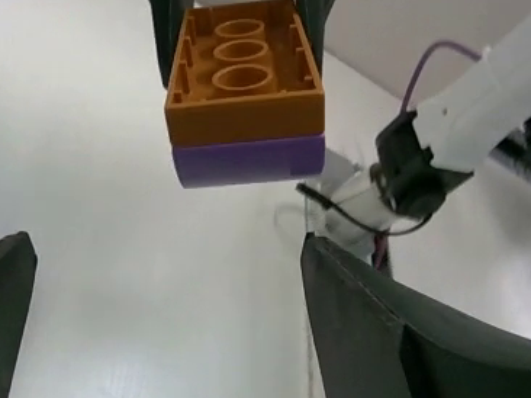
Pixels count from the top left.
1. With respect to the picture, does the orange brick seen at (241, 74) head down or up to reach the purple brick seen at (247, 160)?
Down.
2. Will a move to the left bring the gripper farther from the purple brick seen at (247, 160)? Reply YES or NO.
YES.
3. Is the orange brick seen at (241, 74) located right or left of the gripper in the camera view?
Right.
